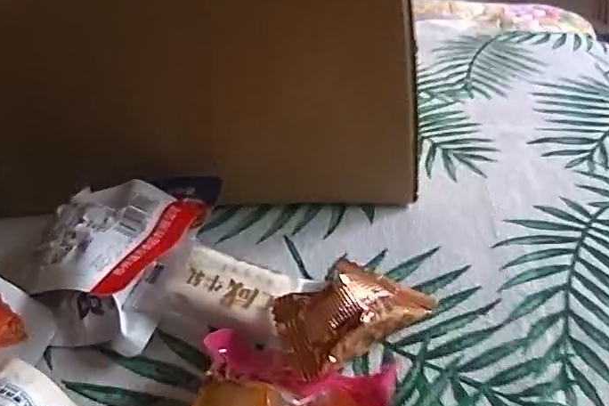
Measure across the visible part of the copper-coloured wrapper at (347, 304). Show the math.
True span ≈ 2.2 cm
Edges: (333, 279), (372, 345)
Apparent span = sqrt((372 - 333)^2 + (345 - 279)^2) = 77 px
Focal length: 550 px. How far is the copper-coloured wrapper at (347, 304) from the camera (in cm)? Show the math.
Distance from the camera = focal length * true span / apparent span = 550 * 2.2 / 77 = 15.7 cm
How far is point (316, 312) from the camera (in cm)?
15.1
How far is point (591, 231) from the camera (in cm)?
18.0
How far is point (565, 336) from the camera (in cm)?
15.0
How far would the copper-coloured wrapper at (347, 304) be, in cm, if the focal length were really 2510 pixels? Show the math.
Distance from the camera = focal length * true span / apparent span = 2510 * 2.2 / 77 = 71.7 cm
